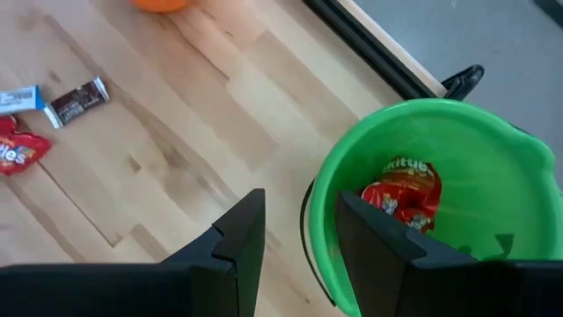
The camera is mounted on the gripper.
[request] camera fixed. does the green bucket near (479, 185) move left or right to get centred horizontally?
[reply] left
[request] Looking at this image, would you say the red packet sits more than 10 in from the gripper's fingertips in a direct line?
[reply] No.
